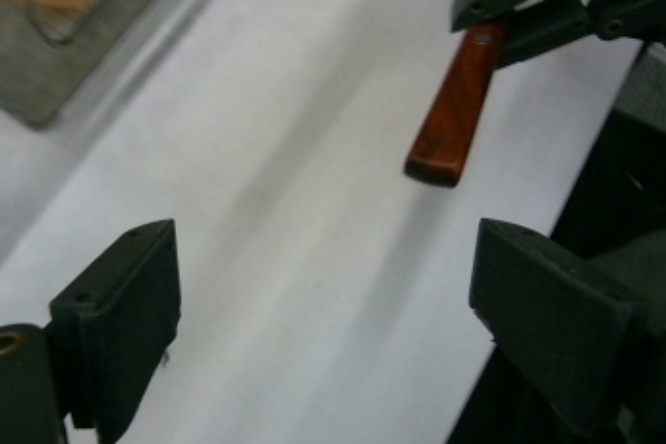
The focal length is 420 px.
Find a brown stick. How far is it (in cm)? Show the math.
Position in the image: (437, 159)
Edge pixels: (439, 94), (481, 108)
Span in pixels = √((481 - 439)² + (108 - 94)²) = 44 px
Real span ≈ 1.3 cm
Distance = focal length · real span / span in pixels = 420 · 1.3 / 44 = 12.4 cm
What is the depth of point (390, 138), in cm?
22.3
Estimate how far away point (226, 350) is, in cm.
19.4
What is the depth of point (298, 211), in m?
0.21
